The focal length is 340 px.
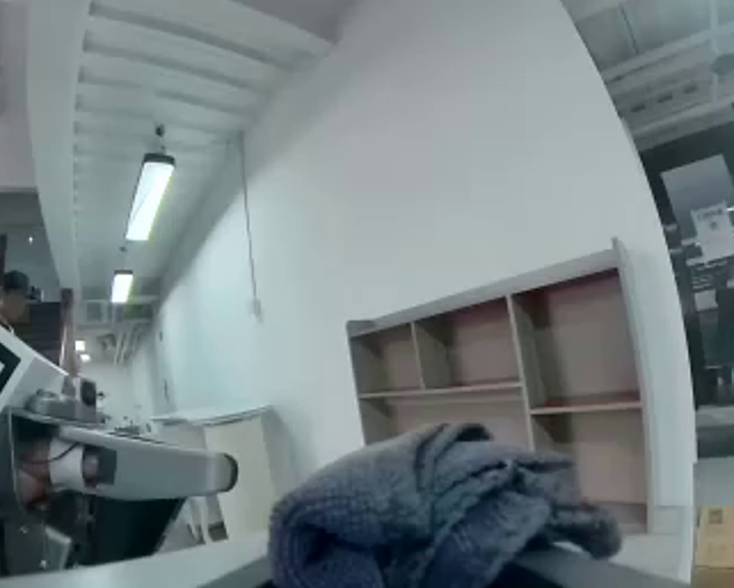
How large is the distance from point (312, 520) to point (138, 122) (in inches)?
110.57

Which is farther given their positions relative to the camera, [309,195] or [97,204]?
[97,204]

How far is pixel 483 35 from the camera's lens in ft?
3.234

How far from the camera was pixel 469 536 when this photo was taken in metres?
0.062

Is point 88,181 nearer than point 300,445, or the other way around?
point 300,445

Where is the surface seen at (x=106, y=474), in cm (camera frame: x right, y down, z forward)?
(-13.3, 8.4, 13.7)

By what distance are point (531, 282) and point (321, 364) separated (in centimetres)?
108.2

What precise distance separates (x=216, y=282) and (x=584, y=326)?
104.27 inches

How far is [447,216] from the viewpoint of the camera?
1.079m

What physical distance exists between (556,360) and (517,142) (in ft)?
1.986

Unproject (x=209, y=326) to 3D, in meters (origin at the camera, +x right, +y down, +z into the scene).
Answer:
(-1.357, 0.248, 2.858)

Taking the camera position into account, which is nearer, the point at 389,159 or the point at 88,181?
the point at 389,159

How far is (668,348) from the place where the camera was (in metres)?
0.591

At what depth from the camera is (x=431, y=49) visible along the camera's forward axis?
1.149 m

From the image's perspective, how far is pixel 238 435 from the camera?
161.1 centimetres

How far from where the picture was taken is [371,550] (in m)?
0.063

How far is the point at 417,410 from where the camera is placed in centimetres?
112.4

